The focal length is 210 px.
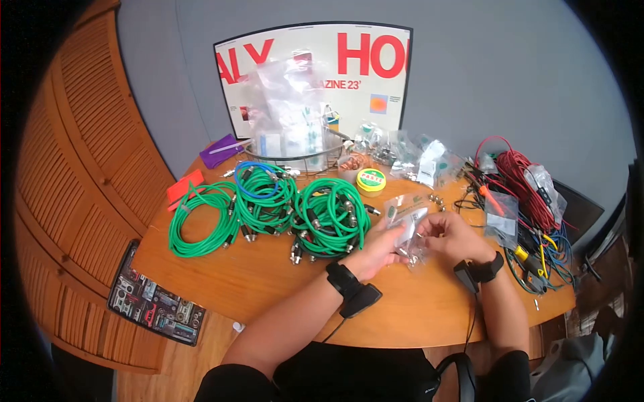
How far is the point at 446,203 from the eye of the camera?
48.2cm

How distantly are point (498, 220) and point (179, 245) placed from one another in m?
0.84

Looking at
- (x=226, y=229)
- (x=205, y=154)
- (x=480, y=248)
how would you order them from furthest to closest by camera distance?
(x=205, y=154) > (x=226, y=229) > (x=480, y=248)

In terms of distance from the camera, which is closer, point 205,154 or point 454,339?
point 454,339

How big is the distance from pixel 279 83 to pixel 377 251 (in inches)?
17.90

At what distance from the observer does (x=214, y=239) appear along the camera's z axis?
412 mm

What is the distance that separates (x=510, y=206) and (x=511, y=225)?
0.07 meters

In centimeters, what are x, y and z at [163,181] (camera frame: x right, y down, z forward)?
(-94.8, -16.8, 87.8)

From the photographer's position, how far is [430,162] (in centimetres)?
55.0

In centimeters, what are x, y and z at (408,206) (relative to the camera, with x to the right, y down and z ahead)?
(16.2, -0.9, 40.0)

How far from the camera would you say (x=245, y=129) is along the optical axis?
66.7 cm

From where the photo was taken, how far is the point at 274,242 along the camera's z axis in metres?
0.43

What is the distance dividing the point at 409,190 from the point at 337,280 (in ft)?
1.16

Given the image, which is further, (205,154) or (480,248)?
(205,154)

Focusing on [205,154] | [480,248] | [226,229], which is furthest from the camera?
[205,154]

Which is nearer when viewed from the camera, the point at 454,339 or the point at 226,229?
the point at 454,339

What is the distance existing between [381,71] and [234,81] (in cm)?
46.0

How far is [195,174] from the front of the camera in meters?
0.58

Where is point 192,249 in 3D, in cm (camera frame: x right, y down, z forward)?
(-32.6, 9.2, 40.4)

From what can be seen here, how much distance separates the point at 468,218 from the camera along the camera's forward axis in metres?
0.45

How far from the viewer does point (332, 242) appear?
37.2 cm

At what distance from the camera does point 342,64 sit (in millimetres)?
464

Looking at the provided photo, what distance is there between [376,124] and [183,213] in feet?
2.10
